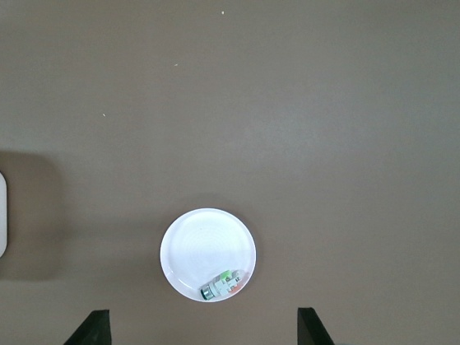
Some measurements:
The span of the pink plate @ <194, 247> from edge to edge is 18.6 centimetres.
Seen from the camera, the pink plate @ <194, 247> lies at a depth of 62.9 centimetres.
